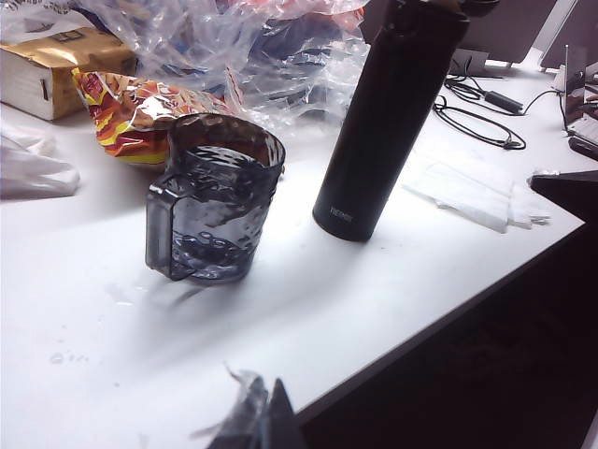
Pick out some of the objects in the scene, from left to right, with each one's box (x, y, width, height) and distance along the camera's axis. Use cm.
- brown cardboard box: [0, 28, 135, 92], 39.3 cm
- white tissue packet: [0, 122, 79, 76], 31.9 cm
- clear plastic bag: [77, 0, 292, 129], 55.5 cm
- gray transparent mug: [146, 113, 139, 169], 26.5 cm
- black thermos bottle: [313, 0, 156, 241], 31.2 cm
- black monitor: [362, 0, 194, 74], 150.3 cm
- white tissue packet: [401, 139, 148, 94], 56.0 cm
- black cable: [433, 95, 93, 55], 84.4 cm
- black cable: [444, 76, 118, 40], 112.1 cm

